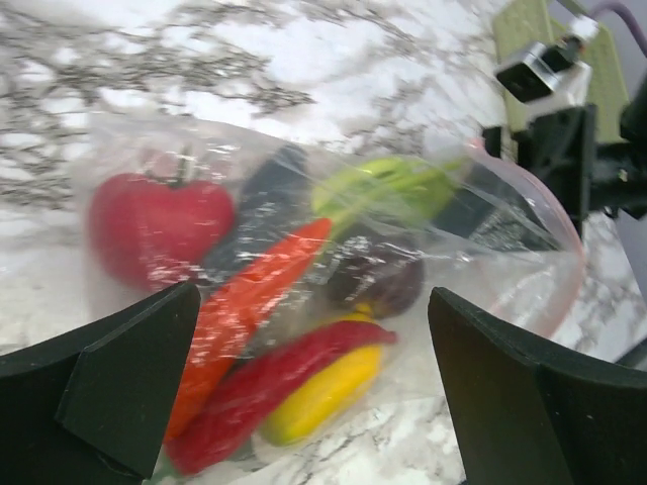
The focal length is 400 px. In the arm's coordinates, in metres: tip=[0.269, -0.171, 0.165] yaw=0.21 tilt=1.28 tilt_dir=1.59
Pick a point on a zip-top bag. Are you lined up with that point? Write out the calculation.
Zip-top bag: pixel (335, 293)
Where the gripper would land, going straight down: (243, 324)
Offset right in the image ≈ 0.057 m
Offset up in the image ≈ 0.024 m
Image right, in the arm's axes = (cos(yaw), sin(yaw)) = (cos(0.21), sin(0.21)) = (0.978, 0.208)
Image up, in the arm's axes = (-sin(yaw), cos(yaw)) = (-0.208, 0.978)
Move = offset right * image right + offset up * image up = 0.057 * (0.978, 0.208) + 0.024 * (-0.208, 0.978) = (0.051, 0.035) m
Target = tip + move = (0.269, -0.171) + (0.051, 0.035) = (0.320, -0.136) m
Length of the move = sqrt(0.051^2 + 0.035^2) = 0.062 m
Lined up (within 0.02 m)? 0.062 >= 0.02, so no
